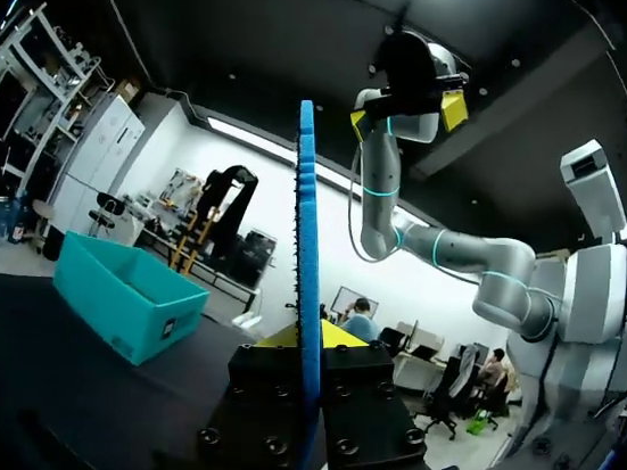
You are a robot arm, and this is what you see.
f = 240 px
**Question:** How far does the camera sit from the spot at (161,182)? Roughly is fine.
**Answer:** 312 cm

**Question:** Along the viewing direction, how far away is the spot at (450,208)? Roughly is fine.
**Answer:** 329 cm

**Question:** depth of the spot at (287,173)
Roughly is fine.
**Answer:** 344 cm

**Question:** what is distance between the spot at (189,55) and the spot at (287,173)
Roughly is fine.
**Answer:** 253 cm

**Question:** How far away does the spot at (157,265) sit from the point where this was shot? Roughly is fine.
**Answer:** 66 cm

